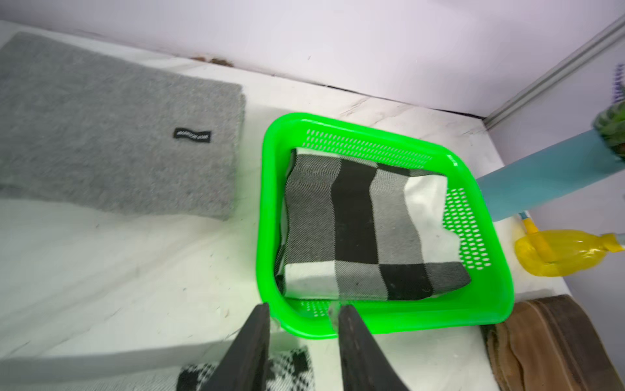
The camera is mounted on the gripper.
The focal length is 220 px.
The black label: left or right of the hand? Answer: left
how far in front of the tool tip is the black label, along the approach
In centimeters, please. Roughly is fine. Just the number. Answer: 24
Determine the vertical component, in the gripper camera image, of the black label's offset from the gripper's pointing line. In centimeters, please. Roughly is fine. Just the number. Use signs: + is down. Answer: -2
